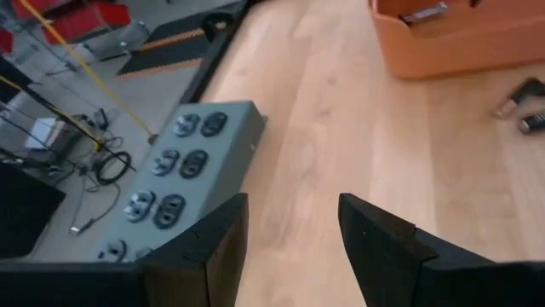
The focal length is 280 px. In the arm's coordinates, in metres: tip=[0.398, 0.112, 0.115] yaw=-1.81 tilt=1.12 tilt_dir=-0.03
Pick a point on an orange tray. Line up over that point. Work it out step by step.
Orange tray: at (487, 37)
Spot straight below the gripper: (355, 287)
Gap right in the picture ≈ 0.141 m
Gap up in the picture ≈ 0.151 m
Picture right, in the arm's axes = (cos(yaw), sin(yaw)) = (cos(-1.81), sin(-1.81)) = (-0.237, -0.972)
Picture up, in the arm's axes = (-sin(yaw), cos(yaw)) = (0.972, -0.237)
Move = gap right * picture right + gap up * picture up = 0.141 * (-0.237, -0.972) + 0.151 * (0.972, -0.237) = (0.113, -0.173) m
Target = tip + move = (0.398, 0.112) + (0.113, -0.173) = (0.511, -0.061) m
Distance to move = sqrt(0.113^2 + (-0.173)^2) = 0.207 m
Lined up before the move (within 0.02 m)? 0.207 >= 0.02, so no
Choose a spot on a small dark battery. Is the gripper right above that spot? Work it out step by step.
Small dark battery: at (530, 126)
Spot straight below the gripper: (355, 287)
Gap right in the picture ≈ 0.147 m
Gap up in the picture ≈ 0.090 m
Picture right, in the arm's axes = (cos(yaw), sin(yaw)) = (cos(-1.81), sin(-1.81)) = (-0.237, -0.972)
Picture up, in the arm's axes = (-sin(yaw), cos(yaw)) = (0.972, -0.237)
Move = gap right * picture right + gap up * picture up = 0.147 * (-0.237, -0.972) + 0.090 * (0.972, -0.237) = (0.053, -0.164) m
Target = tip + move = (0.398, 0.112) + (0.053, -0.164) = (0.451, -0.052) m
Distance to move = sqrt(0.053^2 + (-0.164)^2) = 0.172 m
Lined up (within 0.02 m)? 0.172 >= 0.02, so no
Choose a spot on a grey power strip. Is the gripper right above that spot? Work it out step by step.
Grey power strip: at (186, 182)
Spot straight below the gripper: (355, 287)
Gap right in the picture ≈ -0.132 m
Gap up in the picture ≈ 0.097 m
Picture right, in the arm's axes = (cos(yaw), sin(yaw)) = (cos(-1.81), sin(-1.81)) = (-0.237, -0.972)
Picture up, in the arm's axes = (-sin(yaw), cos(yaw)) = (0.972, -0.237)
Move = gap right * picture right + gap up * picture up = -0.132 * (-0.237, -0.972) + 0.097 * (0.972, -0.237) = (0.126, 0.105) m
Target = tip + move = (0.398, 0.112) + (0.126, 0.105) = (0.524, 0.217) m
Distance to move = sqrt(0.126^2 + 0.105^2) = 0.164 m
Lined up (within 0.02 m)? 0.164 >= 0.02, so no
